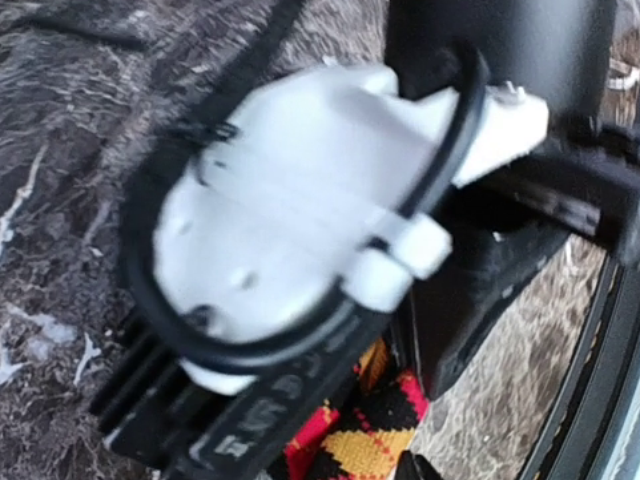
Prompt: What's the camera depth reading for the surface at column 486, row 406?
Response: 7.0 in.

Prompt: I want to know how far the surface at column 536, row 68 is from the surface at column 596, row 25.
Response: 0.7 in.

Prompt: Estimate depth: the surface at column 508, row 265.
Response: 3.5 in.

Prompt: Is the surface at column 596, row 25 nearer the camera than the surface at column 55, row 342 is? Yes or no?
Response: Yes.

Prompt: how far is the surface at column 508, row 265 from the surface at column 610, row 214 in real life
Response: 1.2 in.

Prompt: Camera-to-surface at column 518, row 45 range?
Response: 2.9 in.

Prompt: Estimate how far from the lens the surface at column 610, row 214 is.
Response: 2.5 in.

